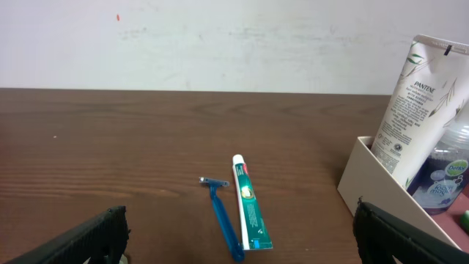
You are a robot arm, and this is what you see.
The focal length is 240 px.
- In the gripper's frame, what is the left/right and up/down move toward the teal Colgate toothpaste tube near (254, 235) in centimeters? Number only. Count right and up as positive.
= 2.1, -14.7
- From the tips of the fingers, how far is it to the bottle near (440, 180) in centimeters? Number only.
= 29.6
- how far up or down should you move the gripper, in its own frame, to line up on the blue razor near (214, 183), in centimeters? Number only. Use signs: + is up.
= -14.0
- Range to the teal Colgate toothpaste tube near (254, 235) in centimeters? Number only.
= 26.4
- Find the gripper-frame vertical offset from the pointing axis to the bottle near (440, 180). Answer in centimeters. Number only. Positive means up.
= -9.7
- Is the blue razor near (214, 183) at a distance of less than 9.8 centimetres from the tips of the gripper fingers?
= No.
